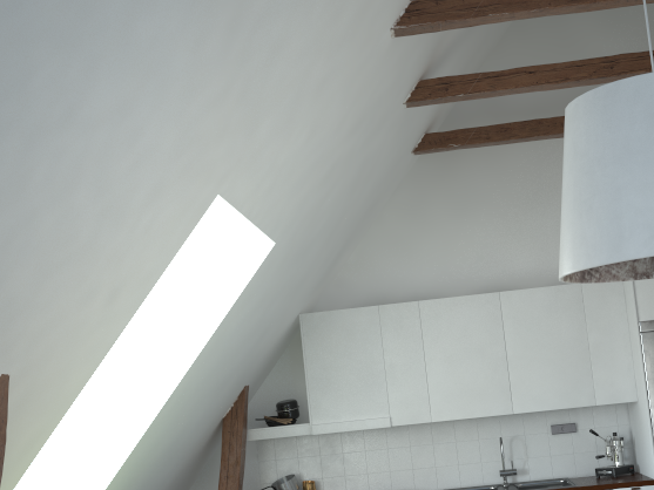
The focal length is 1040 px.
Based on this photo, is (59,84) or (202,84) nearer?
(59,84)

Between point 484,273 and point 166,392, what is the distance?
10.6ft

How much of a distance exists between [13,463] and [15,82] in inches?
82.8

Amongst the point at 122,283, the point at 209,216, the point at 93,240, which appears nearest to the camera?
the point at 93,240

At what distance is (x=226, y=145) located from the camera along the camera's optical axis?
13.7ft

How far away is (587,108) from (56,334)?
6.61 feet

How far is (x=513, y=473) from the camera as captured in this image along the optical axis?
306 inches

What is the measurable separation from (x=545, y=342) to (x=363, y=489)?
183 cm

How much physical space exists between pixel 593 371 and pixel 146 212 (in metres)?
4.60

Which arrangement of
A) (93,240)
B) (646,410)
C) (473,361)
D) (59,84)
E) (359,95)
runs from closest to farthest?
1. (59,84)
2. (93,240)
3. (359,95)
4. (646,410)
5. (473,361)

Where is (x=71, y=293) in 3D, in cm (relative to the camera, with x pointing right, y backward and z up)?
(-89, -365, -17)

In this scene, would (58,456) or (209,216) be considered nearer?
(209,216)

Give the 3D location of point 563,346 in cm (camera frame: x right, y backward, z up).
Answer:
(172, -753, -74)

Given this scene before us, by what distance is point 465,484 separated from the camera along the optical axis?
7.92 metres

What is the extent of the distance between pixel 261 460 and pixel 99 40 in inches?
228

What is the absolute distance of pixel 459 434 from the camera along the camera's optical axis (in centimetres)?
798

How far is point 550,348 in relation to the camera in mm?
7542

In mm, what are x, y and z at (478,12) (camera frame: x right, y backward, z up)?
(754, -5240, 1154)

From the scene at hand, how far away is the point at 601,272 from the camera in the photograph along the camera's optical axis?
332 cm

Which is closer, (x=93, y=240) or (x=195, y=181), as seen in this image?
(x=93, y=240)

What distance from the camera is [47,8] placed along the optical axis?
8.21ft

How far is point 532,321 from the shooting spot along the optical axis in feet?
24.9

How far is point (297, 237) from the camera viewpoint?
6.24 meters
